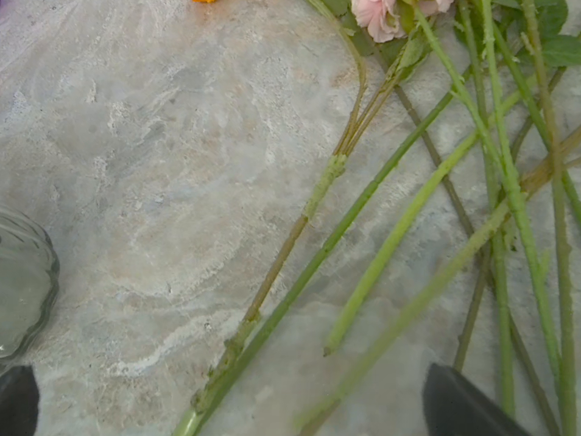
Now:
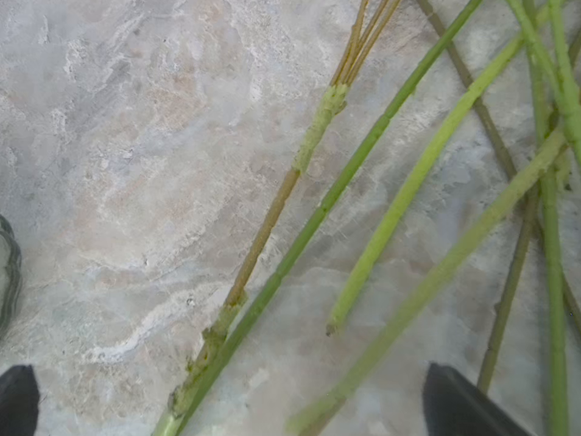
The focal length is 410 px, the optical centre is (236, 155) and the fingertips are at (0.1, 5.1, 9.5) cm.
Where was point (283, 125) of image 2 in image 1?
[291, 184]
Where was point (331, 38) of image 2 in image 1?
[332, 120]
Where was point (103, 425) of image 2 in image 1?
[122, 432]
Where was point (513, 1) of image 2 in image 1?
[470, 106]
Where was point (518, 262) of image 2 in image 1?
[476, 303]
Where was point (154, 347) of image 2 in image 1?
[173, 364]
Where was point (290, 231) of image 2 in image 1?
[294, 270]
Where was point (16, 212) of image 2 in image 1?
[55, 240]
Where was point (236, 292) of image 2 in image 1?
[252, 311]
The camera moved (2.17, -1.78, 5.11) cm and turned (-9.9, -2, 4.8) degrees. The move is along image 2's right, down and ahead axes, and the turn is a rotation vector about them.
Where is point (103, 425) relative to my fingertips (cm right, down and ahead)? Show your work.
Match in image 1: (122, 432)
Lens distortion: small
Corrected for the turn = (122, 432) rotated by (9.9, 2, -4.8) degrees = (165, 344)
Parallax in y = 344 - 425 = -81 px
Pixels from centre = 344 - 155 = 189 px
Depth = (focal length × move down - pixels from centre × move ahead) / parallax = (410 × (-1.78) - 189 × 5.11) / (-81) = (-729.8 - 965.79) / (-81) = -1695.59 / (-81) = 20.9 cm
Right of the camera ≈ -6.8 cm
Down from the camera ≈ 12.8 cm
From the fingertips = (right, down, depth) - fingertips = (-6.8, 12.8, 20.9) - (0.1, 5.1, 9.5) = (-6.9, 7.7, 11.4) cm
Would closing now pinch that exact spot? no
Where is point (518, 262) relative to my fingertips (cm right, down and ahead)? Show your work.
Match in image 1: (476, 303)
Lens distortion: small, but non-square pixels can throw off triangulation
Depth ≈ 17.4 cm
Right of the camera ≈ 12.0 cm
Down from the camera ≈ 4.2 cm
From the fingertips = (right, down, depth) - fingertips = (12.0, 4.2, 17.4) - (0.1, 5.1, 9.5) = (11.9, -0.9, 7.9) cm
Would closing now pinch that exact spot? no
